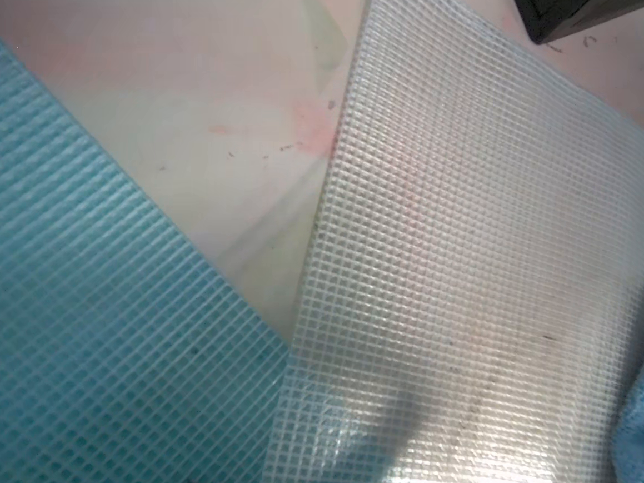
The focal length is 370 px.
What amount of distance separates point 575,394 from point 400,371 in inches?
3.12

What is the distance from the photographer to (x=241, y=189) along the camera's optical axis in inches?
4.49

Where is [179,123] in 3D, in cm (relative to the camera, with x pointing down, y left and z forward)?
(-2.9, 3.8, 11.3)

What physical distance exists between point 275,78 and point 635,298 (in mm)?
170

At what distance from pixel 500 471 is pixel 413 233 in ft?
0.279

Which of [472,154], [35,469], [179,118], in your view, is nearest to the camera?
[35,469]

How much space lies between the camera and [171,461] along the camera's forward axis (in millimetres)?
97

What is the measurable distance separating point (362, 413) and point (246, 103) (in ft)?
0.307

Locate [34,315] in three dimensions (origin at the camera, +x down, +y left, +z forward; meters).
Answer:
(0.017, 0.066, 0.097)

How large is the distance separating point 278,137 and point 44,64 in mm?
57

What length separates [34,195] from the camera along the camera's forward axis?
101 mm

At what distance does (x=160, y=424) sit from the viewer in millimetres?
98

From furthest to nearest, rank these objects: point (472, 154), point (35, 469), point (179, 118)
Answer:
point (472, 154), point (179, 118), point (35, 469)

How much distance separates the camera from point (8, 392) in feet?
0.304

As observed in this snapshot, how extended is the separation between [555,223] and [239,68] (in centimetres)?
12.7

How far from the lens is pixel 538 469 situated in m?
0.122

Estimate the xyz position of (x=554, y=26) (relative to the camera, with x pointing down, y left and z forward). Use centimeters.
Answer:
(-8.0, -9.4, 14.7)

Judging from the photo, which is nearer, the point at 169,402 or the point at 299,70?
the point at 169,402

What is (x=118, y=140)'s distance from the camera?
109 millimetres

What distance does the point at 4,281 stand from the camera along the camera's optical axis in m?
0.097

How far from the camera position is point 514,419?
0.402 ft

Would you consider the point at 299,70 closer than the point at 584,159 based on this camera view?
Yes

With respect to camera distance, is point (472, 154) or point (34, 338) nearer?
point (34, 338)
